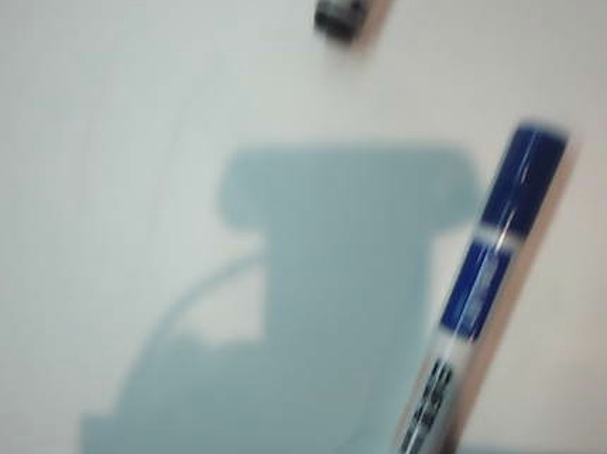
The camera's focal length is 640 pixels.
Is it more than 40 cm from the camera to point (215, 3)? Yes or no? No
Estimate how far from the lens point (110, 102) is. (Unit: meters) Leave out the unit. 0.240
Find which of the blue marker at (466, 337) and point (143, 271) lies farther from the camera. point (143, 271)
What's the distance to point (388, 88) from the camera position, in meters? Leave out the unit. 0.215
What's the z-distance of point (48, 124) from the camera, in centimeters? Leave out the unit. 24.7
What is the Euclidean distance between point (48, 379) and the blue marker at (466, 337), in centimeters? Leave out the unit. 16.3
